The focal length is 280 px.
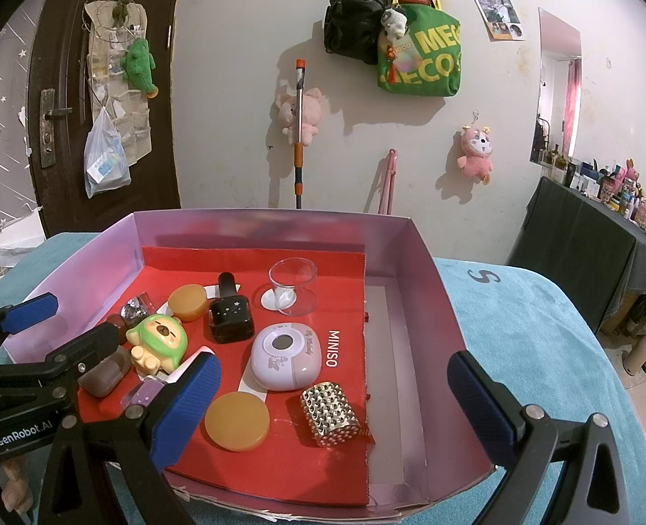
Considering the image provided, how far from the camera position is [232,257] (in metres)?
0.268

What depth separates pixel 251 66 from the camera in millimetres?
948

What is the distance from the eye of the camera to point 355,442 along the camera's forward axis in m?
0.131

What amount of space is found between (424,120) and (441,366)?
1.142 metres

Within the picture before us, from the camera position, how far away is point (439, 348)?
0.464 ft

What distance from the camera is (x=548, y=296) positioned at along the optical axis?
25.1 centimetres

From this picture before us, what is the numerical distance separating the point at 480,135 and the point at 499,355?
1073 millimetres

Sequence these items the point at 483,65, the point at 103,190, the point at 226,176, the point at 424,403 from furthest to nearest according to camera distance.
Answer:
1. the point at 226,176
2. the point at 483,65
3. the point at 103,190
4. the point at 424,403

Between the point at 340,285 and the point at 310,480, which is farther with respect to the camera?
the point at 340,285

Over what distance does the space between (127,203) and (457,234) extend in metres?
1.519

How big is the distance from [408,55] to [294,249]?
2.991 ft

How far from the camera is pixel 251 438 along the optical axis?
11.9 cm

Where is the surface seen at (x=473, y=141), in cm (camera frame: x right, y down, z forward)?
(60.7, -50.4, 92.1)

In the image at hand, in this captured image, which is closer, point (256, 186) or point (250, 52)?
point (250, 52)

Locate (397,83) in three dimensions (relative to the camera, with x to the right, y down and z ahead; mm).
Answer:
(260, -654, 818)

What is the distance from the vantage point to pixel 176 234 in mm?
272

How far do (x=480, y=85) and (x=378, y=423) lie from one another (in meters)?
1.293

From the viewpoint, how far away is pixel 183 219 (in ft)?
0.870

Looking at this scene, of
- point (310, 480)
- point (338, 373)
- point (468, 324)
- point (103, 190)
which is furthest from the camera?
point (103, 190)

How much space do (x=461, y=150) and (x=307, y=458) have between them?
1.253 metres

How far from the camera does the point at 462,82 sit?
2.856 feet

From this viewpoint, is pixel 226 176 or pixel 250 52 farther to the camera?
pixel 226 176

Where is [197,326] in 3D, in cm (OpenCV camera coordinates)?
(-10.7, 5.3, 21.2)
